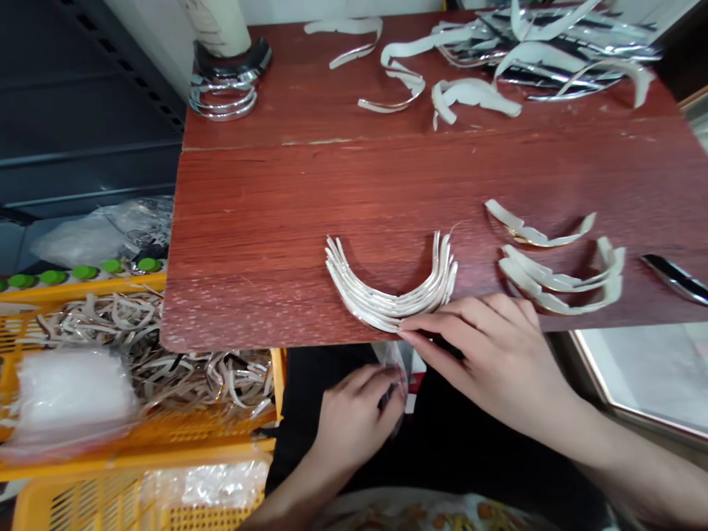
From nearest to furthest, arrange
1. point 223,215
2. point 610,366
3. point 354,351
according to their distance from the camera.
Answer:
1. point 223,215
2. point 354,351
3. point 610,366

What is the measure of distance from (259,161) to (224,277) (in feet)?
0.59

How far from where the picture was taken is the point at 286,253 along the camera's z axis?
22.5 cm

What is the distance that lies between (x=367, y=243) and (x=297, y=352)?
0.28 m

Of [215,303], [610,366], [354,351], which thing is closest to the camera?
[215,303]

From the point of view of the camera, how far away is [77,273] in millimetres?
502

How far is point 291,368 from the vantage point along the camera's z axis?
0.37m

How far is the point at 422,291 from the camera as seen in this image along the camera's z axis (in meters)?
0.21

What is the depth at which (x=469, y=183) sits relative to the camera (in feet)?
0.84

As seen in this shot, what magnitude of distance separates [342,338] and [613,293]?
0.24 metres

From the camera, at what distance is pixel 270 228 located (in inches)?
9.15

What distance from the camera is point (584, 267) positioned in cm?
24.0

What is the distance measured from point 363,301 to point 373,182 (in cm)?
16.7

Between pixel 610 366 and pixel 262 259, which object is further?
pixel 610 366

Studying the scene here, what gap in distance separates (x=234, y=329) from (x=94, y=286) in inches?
24.23

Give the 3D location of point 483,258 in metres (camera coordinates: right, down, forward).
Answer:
(0.124, -0.008, 0.234)

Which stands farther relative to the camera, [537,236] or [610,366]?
[610,366]

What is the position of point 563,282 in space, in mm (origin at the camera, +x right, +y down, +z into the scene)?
(177, 20, 211)

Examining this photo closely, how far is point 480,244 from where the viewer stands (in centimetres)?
23.8

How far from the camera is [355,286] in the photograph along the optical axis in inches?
8.01

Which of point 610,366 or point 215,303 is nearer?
point 215,303

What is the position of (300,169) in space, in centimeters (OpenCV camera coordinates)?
(-6.0, -14.2, 25.5)

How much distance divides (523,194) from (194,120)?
389mm
